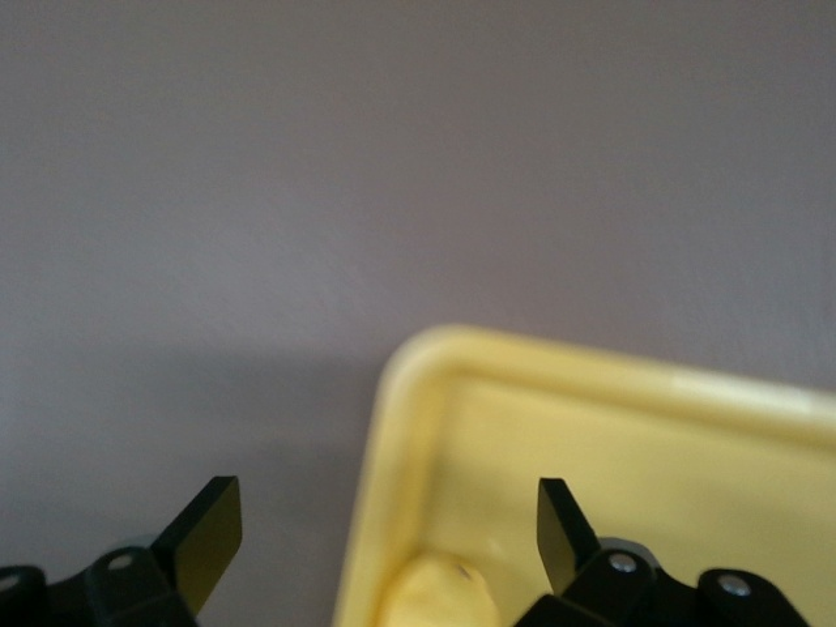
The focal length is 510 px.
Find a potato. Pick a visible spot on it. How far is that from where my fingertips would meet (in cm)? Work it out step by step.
Where the fingertips would meet: at (390, 510), depth ≈ 16.4 cm
Potato: at (438, 594), depth ≈ 23.5 cm
Forward = object depth - fingertip depth = 23.5 - 16.4 = 7.1 cm
Right of the fingertips ≈ 1.8 cm
Down from the fingertips ≈ 6.7 cm
Straight-line distance = √(forward² + right² + down²) = √(7.1² + 1.8² + 6.7²) = 9.9 cm
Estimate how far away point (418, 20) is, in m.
0.287
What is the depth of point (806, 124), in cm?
23.0
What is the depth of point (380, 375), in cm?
27.3
